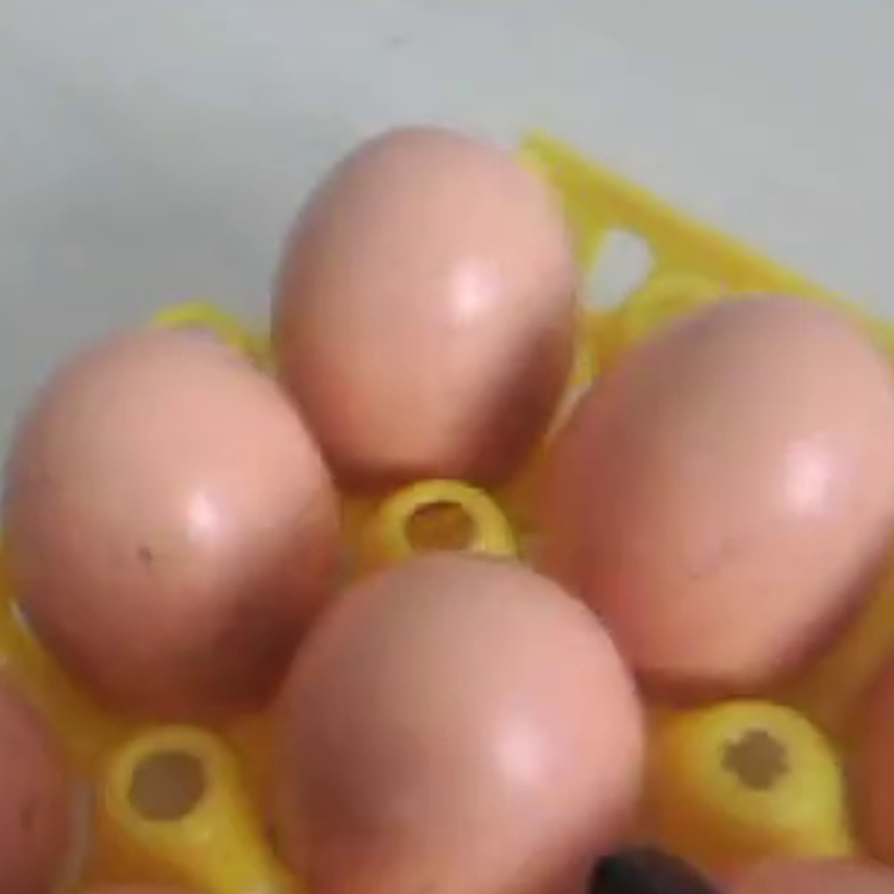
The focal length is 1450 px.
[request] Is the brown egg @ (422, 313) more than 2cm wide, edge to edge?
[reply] yes
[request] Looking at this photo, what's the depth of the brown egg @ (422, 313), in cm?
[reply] about 18.0cm
